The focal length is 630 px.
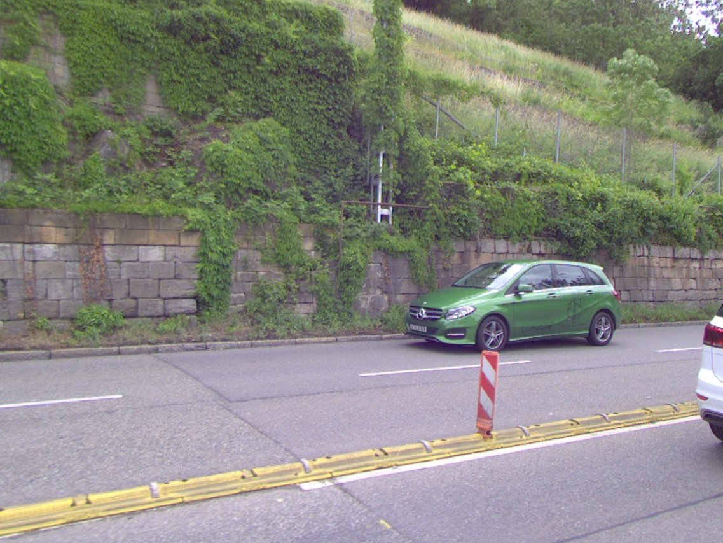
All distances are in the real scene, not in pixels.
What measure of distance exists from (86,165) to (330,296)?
16.3 feet

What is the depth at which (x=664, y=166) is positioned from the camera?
2446 cm

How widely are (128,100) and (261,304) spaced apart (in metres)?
4.75

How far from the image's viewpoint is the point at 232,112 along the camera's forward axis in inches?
524

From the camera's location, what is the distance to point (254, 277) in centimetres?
1202

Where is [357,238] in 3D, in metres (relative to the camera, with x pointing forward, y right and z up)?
(12.72, -0.10, 0.64)

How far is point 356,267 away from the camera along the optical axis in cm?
1240

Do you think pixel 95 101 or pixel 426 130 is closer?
pixel 95 101

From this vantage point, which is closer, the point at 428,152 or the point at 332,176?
the point at 332,176

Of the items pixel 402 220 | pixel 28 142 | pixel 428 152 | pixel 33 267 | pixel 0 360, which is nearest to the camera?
pixel 0 360

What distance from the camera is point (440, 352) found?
33.1ft

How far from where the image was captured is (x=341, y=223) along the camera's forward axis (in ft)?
42.8

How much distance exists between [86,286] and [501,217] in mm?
8959

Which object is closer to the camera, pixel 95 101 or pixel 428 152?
pixel 95 101

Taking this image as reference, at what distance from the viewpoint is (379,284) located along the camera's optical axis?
12.8 m

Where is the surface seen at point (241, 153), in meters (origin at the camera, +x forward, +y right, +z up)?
(12.10, -2.32, 2.20)

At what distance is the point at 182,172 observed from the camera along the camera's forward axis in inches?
466

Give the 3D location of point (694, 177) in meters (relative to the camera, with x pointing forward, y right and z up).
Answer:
(20.91, 11.12, 3.00)

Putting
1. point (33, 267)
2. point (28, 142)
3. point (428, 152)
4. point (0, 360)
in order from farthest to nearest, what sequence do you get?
1. point (428, 152)
2. point (28, 142)
3. point (33, 267)
4. point (0, 360)

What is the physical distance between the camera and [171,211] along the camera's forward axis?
10.9 metres

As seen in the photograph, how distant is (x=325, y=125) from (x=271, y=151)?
2.15m

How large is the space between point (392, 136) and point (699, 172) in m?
12.9

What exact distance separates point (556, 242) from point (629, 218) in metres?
2.36
